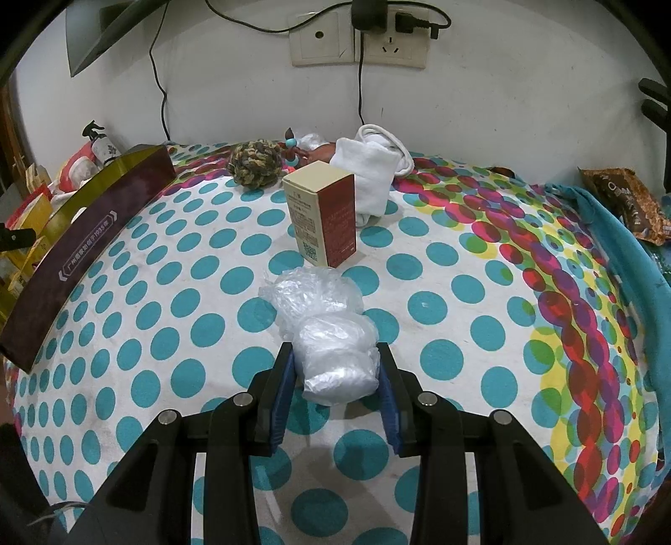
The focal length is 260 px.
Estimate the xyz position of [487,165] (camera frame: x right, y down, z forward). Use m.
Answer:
(0.200, -0.156, 0.268)

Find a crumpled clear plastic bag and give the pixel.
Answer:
(329, 330)

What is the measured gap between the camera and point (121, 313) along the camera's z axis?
0.151m

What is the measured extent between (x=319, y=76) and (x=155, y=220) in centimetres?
26.5

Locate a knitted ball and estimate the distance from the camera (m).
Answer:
[256,161], 0.209 m

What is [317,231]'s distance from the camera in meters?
0.140

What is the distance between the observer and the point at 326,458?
0.096 m

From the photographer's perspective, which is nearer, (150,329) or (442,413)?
(442,413)

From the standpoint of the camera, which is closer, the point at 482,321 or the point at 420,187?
the point at 482,321

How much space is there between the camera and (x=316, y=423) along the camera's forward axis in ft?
0.352

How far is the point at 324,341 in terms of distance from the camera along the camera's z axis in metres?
0.103

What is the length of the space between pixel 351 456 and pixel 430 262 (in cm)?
12.9

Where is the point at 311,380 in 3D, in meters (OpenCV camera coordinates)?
(-0.008, 0.034, 0.088)

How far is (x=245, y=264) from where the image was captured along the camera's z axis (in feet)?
0.572

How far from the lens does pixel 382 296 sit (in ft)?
0.498

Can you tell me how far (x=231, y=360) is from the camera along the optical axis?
0.422ft

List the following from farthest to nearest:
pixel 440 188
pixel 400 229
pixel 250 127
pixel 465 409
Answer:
pixel 250 127, pixel 440 188, pixel 400 229, pixel 465 409

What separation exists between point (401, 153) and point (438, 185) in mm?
50

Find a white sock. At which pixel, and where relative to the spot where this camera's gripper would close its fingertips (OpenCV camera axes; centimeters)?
[369, 176], offset (2.2, -10.7, 2.9)

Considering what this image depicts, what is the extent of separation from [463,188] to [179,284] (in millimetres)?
274
